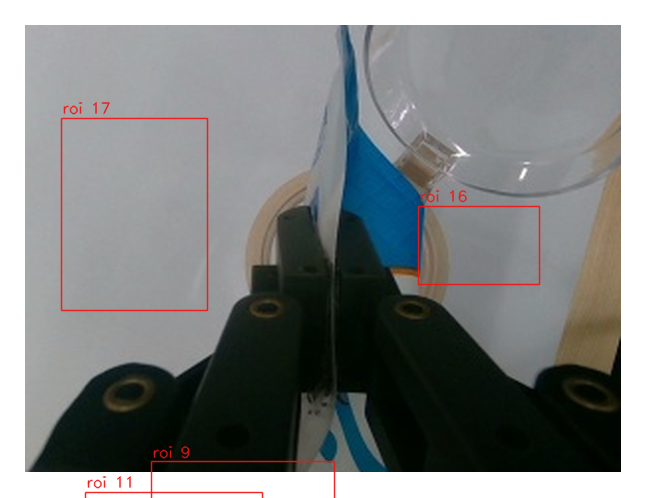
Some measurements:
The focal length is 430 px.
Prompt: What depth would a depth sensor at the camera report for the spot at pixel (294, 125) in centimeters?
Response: 27.6 cm

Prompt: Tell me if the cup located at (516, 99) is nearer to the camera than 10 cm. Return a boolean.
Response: false

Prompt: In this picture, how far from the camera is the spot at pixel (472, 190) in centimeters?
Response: 27.9 cm

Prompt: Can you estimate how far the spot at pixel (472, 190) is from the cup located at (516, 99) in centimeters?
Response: 7.0 cm

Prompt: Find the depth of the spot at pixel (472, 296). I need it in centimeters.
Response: 26.8 cm

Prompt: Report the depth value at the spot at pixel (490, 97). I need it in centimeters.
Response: 29.0 cm

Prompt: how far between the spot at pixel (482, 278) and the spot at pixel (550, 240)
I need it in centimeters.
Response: 5.0 cm

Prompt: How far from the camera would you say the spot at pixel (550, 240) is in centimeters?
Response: 27.8 cm

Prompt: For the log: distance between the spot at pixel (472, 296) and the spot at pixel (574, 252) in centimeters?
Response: 7.1 cm

